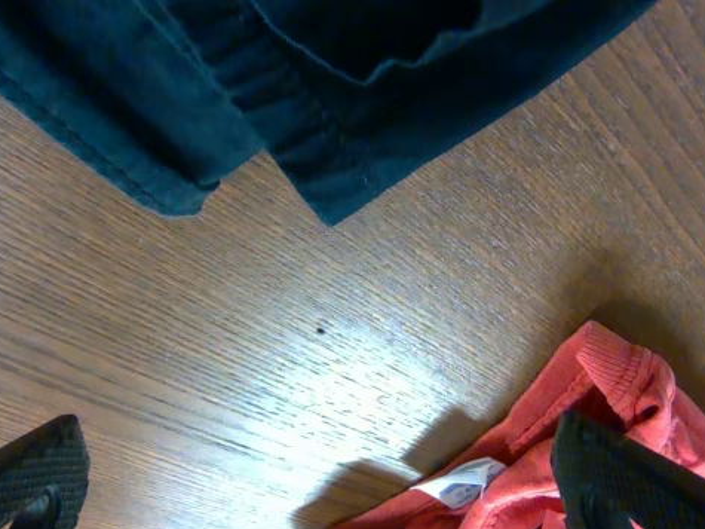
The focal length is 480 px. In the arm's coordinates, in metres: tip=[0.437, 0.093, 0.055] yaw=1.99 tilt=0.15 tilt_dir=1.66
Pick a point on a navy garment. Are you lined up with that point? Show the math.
Navy garment: at (171, 86)
Spot straight below the gripper: (291, 278)
Gap right in the image ≈ -0.024 m
Gap up in the image ≈ 0.062 m
Image right, in the arm's axes = (cos(yaw), sin(yaw)) = (cos(1.99), sin(1.99)) = (-0.407, 0.913)
Image up, in the arm's axes = (-sin(yaw), cos(yaw)) = (-0.913, -0.407)
Move = gap right × image right + gap up × image up = -0.024 × (-0.407, 0.913) + 0.062 × (-0.913, -0.407) = (-0.047, -0.047) m
New position = tip + move = (0.437, 0.093) + (-0.047, -0.047) = (0.390, 0.046) m
Distance to move = √((-0.047)² + (-0.047)²) = 0.066 m
Lined up (within 0.02 m)? 0.066 ≥ 0.02, so no
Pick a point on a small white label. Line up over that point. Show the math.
Small white label: at (456, 489)
Spot straight below the gripper: (291, 278)
Gap right in the image ≈ 0.066 m
Gap up in the image ≈ -0.104 m
Image right, in the arm's axes = (cos(yaw), sin(yaw)) = (cos(1.99), sin(1.99)) = (-0.407, 0.913)
Image up, in the arm's axes = (-sin(yaw), cos(yaw)) = (-0.913, -0.407)
Move = gap right × image right + gap up × image up = 0.066 × (-0.407, 0.913) + (-0.104) × (-0.913, -0.407) = (0.068, 0.103) m
New position = tip + move = (0.437, 0.093) + (0.068, 0.103) = (0.505, 0.196) m
Distance to move = √(0.068² + 0.103²) = 0.123 m
Lined up before the move (within 0.02 m)? 0.123 ≥ 0.02, so no
